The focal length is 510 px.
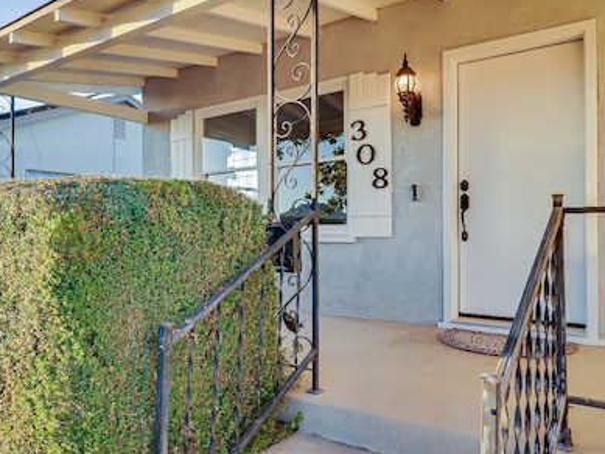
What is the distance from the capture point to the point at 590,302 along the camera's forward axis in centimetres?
333

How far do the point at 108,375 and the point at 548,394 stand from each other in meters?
1.57

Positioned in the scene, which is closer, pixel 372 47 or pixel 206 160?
pixel 372 47

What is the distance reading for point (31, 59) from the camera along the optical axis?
4659 mm

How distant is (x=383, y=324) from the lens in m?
4.16

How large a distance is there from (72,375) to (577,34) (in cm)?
348

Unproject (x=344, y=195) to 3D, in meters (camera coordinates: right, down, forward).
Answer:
(0.38, -0.30, 4.60)

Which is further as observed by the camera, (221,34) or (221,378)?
(221,34)

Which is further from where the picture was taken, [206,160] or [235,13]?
[206,160]

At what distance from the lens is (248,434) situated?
2263mm

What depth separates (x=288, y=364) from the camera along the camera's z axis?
2696 mm

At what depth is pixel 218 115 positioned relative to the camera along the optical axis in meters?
5.57

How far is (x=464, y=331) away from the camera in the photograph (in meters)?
3.75

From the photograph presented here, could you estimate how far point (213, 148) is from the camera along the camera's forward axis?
5722mm

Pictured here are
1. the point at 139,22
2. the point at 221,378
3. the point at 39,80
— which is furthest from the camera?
the point at 39,80

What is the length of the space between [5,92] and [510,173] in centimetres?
520

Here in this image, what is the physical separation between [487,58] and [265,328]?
2635 mm

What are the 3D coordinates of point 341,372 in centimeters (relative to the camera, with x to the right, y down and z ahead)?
(22, 82, 293)

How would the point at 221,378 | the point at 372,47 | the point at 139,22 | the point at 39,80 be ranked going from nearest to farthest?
the point at 221,378 → the point at 139,22 → the point at 372,47 → the point at 39,80

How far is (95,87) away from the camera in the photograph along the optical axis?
6519 millimetres

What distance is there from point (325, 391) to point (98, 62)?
4.32 metres

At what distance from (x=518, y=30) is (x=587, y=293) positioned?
1.87 m

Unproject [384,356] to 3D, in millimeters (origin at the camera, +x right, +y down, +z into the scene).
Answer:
(513, 801, 3203)
